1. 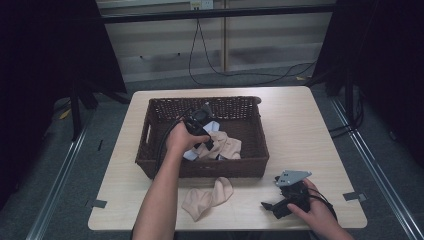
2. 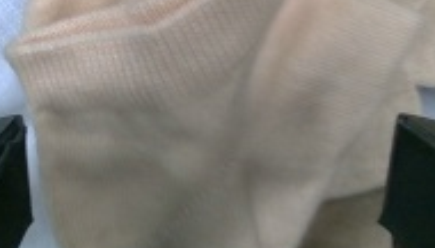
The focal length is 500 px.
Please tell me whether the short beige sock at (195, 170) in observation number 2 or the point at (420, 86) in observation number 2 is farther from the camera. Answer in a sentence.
When the short beige sock at (195, 170) in observation number 2 and the point at (420, 86) in observation number 2 are compared by camera distance, the farther is the point at (420, 86) in observation number 2.

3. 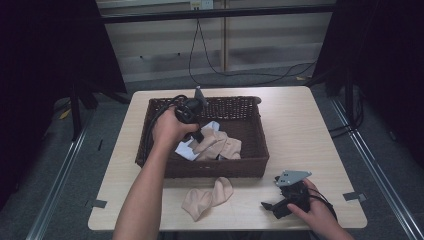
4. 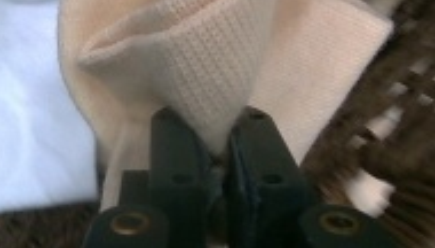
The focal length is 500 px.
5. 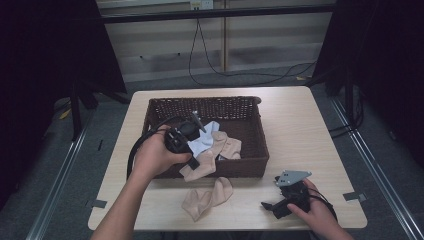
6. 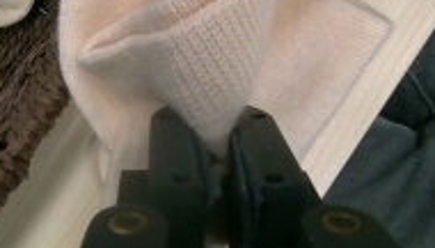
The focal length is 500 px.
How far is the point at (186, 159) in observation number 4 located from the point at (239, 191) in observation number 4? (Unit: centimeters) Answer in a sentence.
The distance of the point at (186, 159) in observation number 4 from the point at (239, 191) in observation number 4 is about 1.1 centimeters.

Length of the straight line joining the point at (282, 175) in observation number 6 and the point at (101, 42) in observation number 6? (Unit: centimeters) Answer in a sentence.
The actual distance between the point at (282, 175) in observation number 6 and the point at (101, 42) in observation number 6 is close to 5.3 centimeters.

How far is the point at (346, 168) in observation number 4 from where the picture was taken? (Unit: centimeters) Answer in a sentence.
From where the picture was taken, the point at (346, 168) in observation number 4 is about 18.8 centimeters away.

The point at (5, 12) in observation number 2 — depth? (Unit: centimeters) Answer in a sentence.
From the lens, the point at (5, 12) in observation number 2 is about 11.2 centimeters away.

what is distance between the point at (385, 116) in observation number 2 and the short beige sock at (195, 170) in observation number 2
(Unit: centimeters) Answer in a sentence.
The segment joining the point at (385, 116) in observation number 2 and the short beige sock at (195, 170) in observation number 2 has a length of 5.4 centimeters.

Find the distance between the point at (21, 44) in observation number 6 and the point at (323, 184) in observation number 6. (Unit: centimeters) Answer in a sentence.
The Euclidean distance from the point at (21, 44) in observation number 6 to the point at (323, 184) in observation number 6 measures 17.5 centimeters.

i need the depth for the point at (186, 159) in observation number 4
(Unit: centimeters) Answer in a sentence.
The estimated depth of the point at (186, 159) in observation number 4 from the camera is 8.9 centimeters.

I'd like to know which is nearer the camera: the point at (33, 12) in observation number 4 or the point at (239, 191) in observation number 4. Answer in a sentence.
Between the point at (239, 191) in observation number 4 and the point at (33, 12) in observation number 4, the nearer to the camera turns out to be the point at (239, 191) in observation number 4.

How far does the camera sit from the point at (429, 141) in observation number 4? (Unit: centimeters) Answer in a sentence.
The point at (429, 141) in observation number 4 is at a depth of 17.3 centimeters.

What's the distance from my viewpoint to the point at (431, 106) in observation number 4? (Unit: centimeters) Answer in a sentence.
The estimated depth of the point at (431, 106) in observation number 4 from the camera is 18.5 centimeters.

